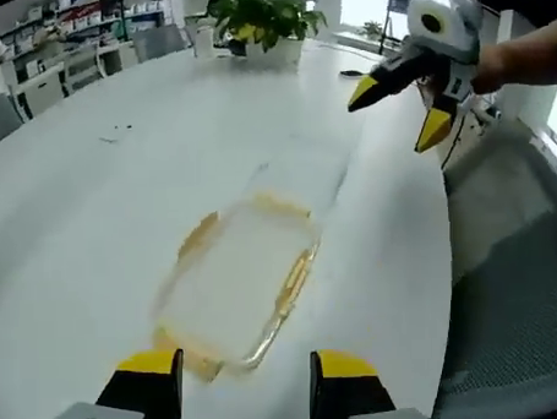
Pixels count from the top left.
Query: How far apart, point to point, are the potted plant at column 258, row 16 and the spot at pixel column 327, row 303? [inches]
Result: Around 32.3 inches.
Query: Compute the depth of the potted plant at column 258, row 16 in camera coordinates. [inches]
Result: Around 25.6 inches.
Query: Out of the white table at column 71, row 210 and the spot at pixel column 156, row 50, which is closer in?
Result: The white table at column 71, row 210.
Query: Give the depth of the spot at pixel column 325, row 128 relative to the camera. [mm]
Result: Around 471 millimetres.
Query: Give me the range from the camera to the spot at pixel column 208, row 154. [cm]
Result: Around 37.6 centimetres.
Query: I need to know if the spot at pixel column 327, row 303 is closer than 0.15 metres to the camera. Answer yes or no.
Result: No.
